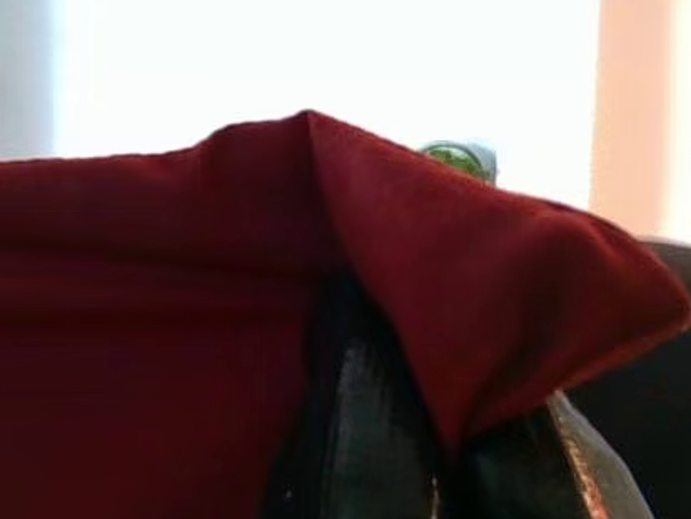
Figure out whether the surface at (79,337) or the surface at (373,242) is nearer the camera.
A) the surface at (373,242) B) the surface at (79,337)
A
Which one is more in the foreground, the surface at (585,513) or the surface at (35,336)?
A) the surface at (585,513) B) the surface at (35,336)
A
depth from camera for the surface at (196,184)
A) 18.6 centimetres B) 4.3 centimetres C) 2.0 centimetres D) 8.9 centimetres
D
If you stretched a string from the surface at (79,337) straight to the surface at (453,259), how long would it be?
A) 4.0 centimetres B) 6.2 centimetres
B
